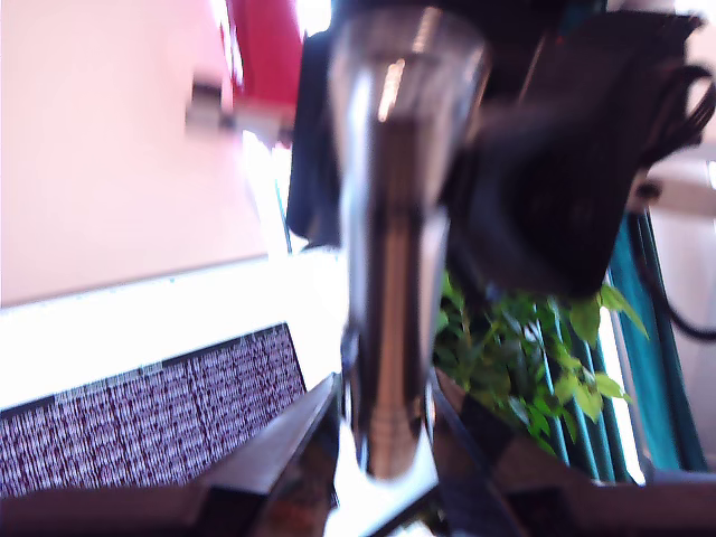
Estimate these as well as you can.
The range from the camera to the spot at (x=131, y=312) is 43.3 centimeters.
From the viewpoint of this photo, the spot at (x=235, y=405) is 47.5 centimeters away.
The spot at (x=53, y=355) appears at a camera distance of 38.9 centimeters.
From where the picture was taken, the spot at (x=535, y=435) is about 82.8 centimeters away.
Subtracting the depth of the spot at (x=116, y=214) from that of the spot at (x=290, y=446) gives -36.5 centimeters.
